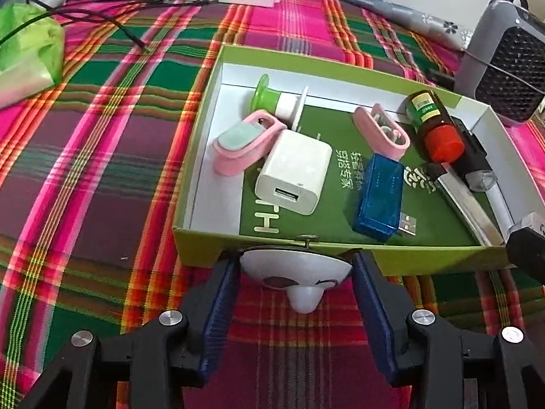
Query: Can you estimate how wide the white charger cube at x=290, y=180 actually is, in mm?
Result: Approximately 31 millimeters.
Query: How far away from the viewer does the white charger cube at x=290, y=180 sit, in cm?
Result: Approximately 15.2 centimeters.
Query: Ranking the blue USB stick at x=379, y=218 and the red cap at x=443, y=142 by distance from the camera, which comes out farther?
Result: The red cap.
